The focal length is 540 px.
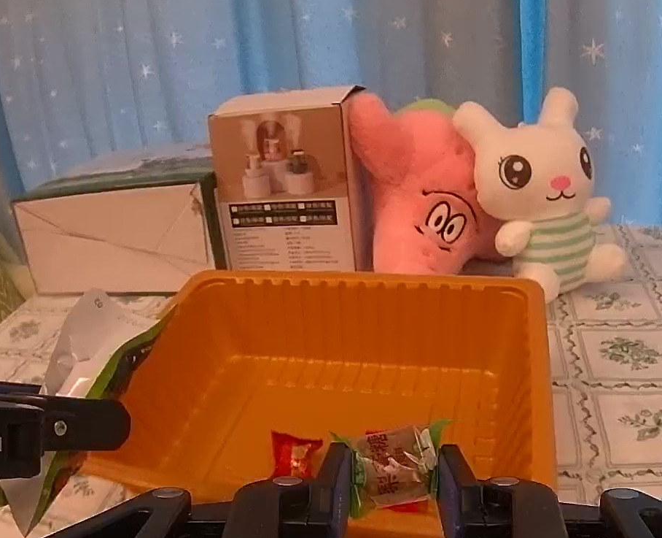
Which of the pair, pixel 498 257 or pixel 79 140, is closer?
pixel 498 257

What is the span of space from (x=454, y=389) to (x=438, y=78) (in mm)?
427

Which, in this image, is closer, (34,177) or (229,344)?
(229,344)

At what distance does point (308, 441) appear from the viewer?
0.325 metres

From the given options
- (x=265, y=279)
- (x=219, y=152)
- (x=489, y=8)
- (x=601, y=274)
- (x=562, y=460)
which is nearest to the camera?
(x=562, y=460)

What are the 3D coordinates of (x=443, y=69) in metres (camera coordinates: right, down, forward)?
(0.133, -0.249, 0.635)

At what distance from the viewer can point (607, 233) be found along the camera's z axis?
595mm

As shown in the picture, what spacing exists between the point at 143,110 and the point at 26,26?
18.51 inches

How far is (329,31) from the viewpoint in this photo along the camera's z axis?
745 millimetres

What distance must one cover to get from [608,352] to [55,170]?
4.017 feet

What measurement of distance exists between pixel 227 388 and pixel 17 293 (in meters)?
1.030

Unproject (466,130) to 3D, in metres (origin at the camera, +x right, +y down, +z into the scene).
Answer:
(0.120, -0.128, 0.475)

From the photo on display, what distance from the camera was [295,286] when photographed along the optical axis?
41.1 centimetres

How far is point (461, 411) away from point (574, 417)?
0.079 m

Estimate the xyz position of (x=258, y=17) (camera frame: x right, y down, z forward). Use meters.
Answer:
(-0.126, -0.410, 0.822)

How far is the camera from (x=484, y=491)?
93 mm

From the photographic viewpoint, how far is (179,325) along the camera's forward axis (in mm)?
400

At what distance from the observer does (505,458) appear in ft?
0.931

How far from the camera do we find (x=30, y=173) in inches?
47.91

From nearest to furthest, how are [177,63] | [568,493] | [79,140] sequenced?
[568,493]
[177,63]
[79,140]

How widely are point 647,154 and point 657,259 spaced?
0.146 m

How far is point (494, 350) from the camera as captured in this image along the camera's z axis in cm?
37.5

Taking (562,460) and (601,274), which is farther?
(601,274)
